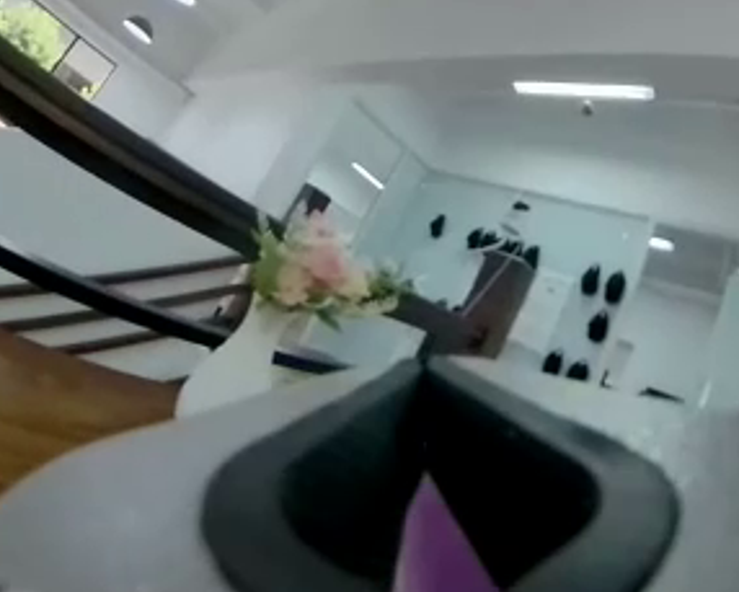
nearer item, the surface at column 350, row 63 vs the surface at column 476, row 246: the surface at column 350, row 63
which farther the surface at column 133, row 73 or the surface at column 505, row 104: the surface at column 133, row 73
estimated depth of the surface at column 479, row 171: 3.98 metres
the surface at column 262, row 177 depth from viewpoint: 3.36 metres
